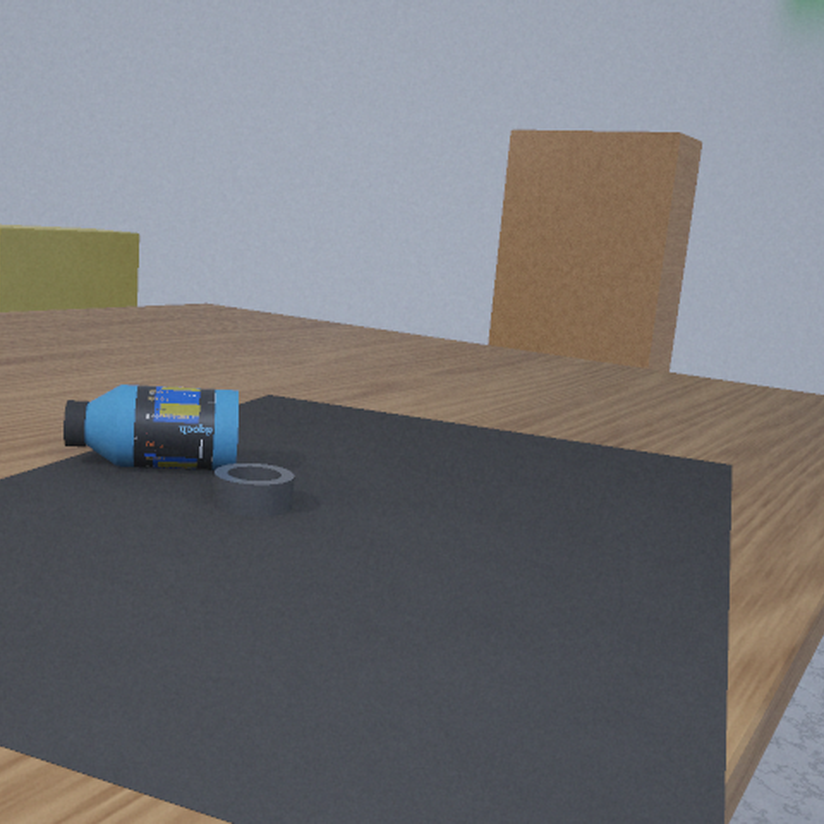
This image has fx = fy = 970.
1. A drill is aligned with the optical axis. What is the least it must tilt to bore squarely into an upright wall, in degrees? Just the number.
11
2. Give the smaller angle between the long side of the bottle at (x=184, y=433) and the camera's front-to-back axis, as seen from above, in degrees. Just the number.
77
